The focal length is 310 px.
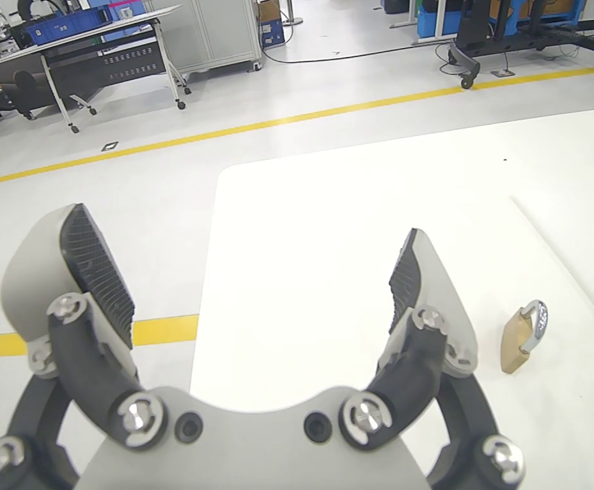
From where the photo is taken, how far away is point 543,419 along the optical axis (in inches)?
9.78

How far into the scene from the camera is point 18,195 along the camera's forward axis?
1.896 meters

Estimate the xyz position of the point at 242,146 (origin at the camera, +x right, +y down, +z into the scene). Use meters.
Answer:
(-0.362, -0.656, 1.970)

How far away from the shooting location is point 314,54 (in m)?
3.007

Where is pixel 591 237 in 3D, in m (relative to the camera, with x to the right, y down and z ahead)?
(0.313, -0.007, 0.341)

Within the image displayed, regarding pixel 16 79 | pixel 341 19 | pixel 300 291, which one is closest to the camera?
pixel 300 291

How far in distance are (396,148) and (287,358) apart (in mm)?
353

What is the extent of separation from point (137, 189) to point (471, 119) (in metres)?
2.061

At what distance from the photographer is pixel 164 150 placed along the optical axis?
6.745 feet

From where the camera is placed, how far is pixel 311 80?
2555mm

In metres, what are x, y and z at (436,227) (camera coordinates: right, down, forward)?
(0.162, -0.021, 0.374)

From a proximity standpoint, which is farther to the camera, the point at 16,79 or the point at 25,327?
the point at 16,79

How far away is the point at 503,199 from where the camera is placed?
0.390 metres

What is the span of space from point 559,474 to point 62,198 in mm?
2379

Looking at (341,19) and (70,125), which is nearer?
(70,125)

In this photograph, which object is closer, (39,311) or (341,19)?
(39,311)

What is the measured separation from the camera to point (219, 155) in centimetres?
192.1

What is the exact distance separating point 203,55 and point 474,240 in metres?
3.188

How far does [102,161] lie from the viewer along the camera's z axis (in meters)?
2.051

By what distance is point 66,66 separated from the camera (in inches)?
89.90

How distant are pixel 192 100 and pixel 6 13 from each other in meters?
2.380

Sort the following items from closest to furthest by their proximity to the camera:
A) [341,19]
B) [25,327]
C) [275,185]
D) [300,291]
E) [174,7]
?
[25,327], [300,291], [275,185], [174,7], [341,19]

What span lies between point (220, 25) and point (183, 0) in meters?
0.369
